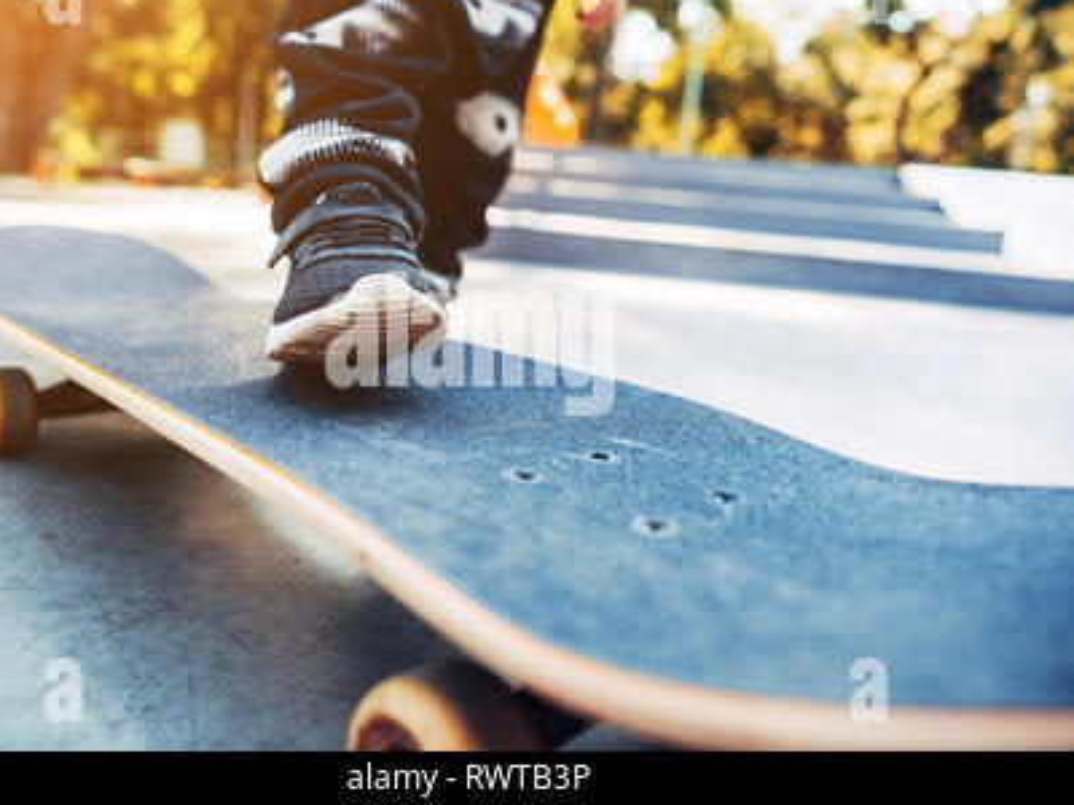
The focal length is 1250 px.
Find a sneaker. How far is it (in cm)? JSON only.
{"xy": [353, 280], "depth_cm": 54.0}
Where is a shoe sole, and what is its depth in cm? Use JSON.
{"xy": [363, 323], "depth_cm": 53.8}
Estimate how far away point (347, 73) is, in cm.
65.9
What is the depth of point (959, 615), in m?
0.385
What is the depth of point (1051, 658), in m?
0.363
